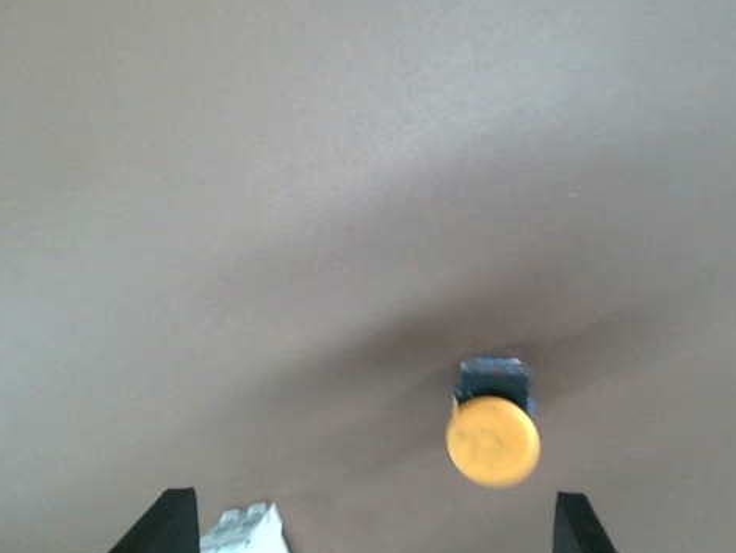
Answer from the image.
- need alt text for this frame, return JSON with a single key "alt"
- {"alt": "Wrist camera view of a plain grey-brown surface with a small round yellow-topped object on a dark base, a pale object at the bottom edge, and two dark gripper tips."}
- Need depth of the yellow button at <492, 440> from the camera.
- 25.4 cm.
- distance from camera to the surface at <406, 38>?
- 30.6 cm.
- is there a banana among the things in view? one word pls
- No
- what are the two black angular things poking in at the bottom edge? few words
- the gripper's fingertips
